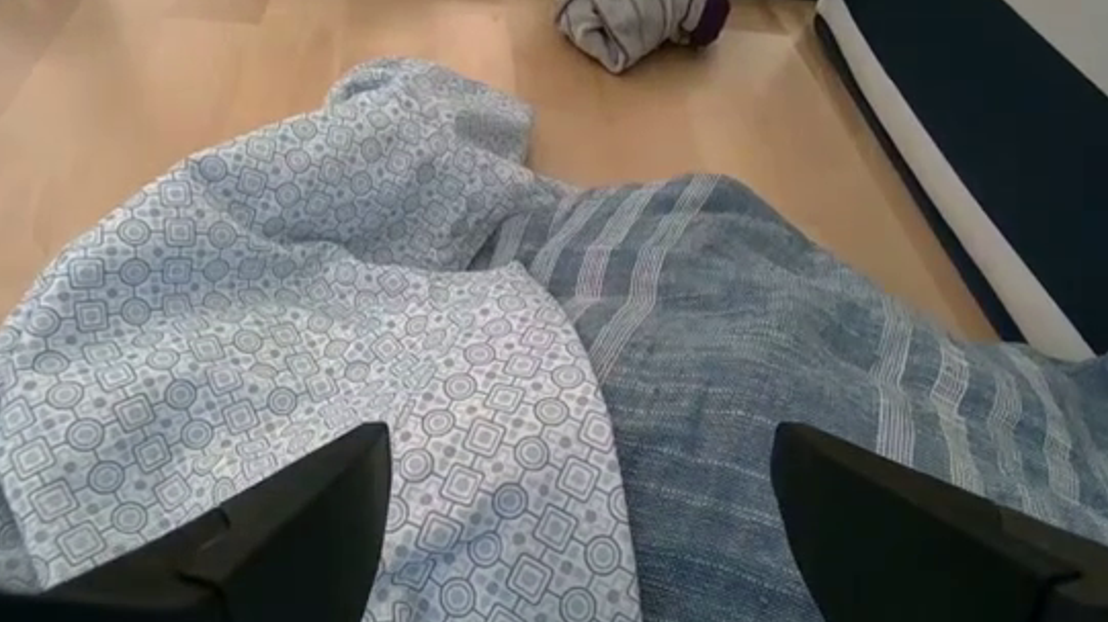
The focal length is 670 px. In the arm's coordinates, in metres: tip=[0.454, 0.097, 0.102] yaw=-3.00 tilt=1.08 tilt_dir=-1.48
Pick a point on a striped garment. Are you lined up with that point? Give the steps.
Striped garment: at (744, 338)
Spot straight below the gripper: (566, 522)
Offset right in the image ≈ 0.044 m
Offset up in the image ≈ 0.048 m
Image right, in the arm's axes = (cos(yaw), sin(yaw)) = (cos(-3.00), sin(-3.00)) = (-0.990, -0.141)
Image up, in the arm's axes = (-sin(yaw), cos(yaw)) = (0.141, -0.990)
Move = offset right * image right + offset up * image up = 0.044 * (-0.990, -0.141) + 0.048 * (0.141, -0.990) = (-0.037, -0.054) m
Target = tip + move = (0.454, 0.097) + (-0.037, -0.054) = (0.417, 0.043) m
Length of the move = sqrt((-0.037)^2 + (-0.054)^2) = 0.065 m
Lined up (within 0.02 m)? 0.065 >= 0.02, so no
